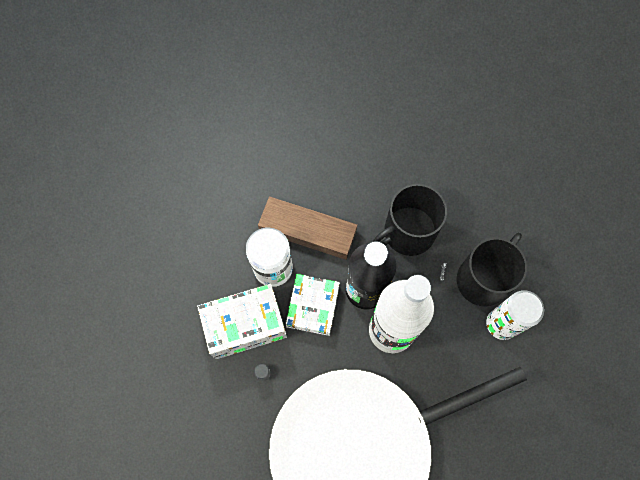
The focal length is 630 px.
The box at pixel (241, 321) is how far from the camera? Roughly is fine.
38in
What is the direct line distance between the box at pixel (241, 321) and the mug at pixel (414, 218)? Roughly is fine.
14in
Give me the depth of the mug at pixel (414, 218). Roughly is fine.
43in
